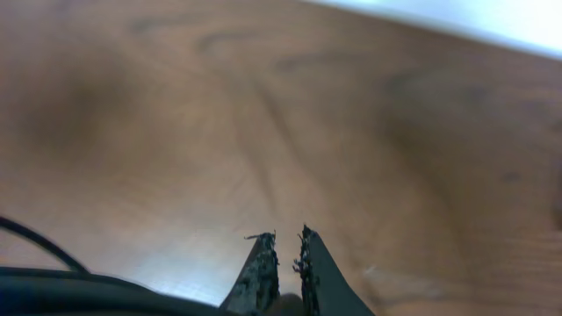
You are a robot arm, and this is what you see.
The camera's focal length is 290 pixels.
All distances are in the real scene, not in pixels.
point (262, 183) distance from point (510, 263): 279 mm
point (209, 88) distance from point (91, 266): 241 mm
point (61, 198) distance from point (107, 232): 70 mm
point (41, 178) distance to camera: 331 mm
